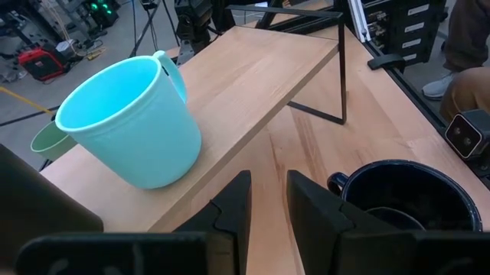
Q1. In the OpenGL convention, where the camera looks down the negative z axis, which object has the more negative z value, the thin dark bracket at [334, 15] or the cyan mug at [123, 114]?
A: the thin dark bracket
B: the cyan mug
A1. A

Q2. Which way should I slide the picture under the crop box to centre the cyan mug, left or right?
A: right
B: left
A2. A

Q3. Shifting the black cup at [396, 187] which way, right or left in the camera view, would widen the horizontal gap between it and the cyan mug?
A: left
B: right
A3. B

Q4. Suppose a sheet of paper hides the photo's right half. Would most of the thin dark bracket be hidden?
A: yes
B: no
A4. A

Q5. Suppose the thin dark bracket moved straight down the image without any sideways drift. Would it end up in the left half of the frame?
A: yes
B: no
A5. B

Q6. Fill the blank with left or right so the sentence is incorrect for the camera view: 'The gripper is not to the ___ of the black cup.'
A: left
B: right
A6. A

